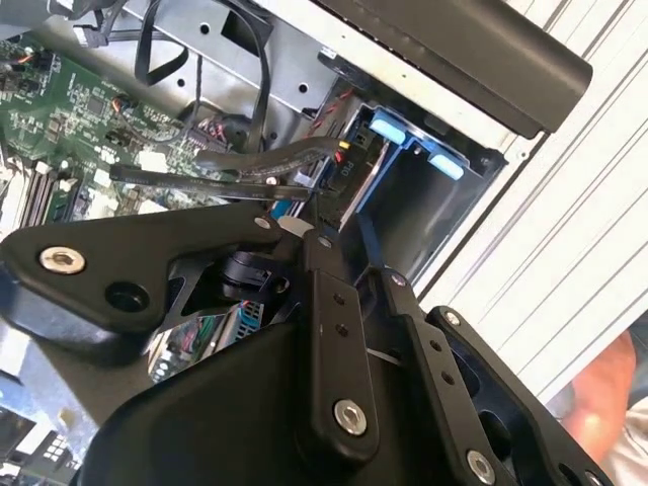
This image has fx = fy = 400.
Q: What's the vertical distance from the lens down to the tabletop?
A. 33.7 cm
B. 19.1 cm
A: A
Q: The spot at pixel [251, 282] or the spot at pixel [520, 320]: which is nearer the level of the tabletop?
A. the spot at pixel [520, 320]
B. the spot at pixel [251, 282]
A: A
